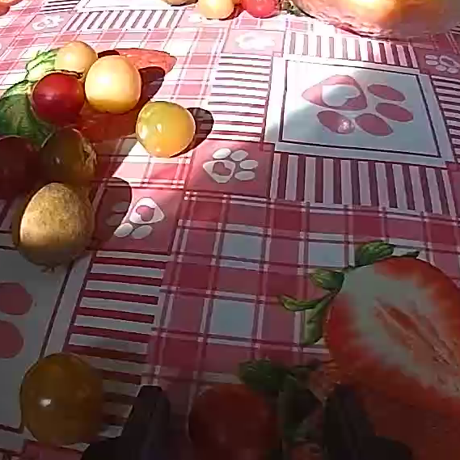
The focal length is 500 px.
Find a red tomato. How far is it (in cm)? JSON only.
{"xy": [233, 430], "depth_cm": 11.2}
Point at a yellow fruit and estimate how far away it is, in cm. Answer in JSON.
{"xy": [111, 83], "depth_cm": 18.2}
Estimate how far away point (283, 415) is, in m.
0.125
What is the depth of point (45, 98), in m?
0.179
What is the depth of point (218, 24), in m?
0.237
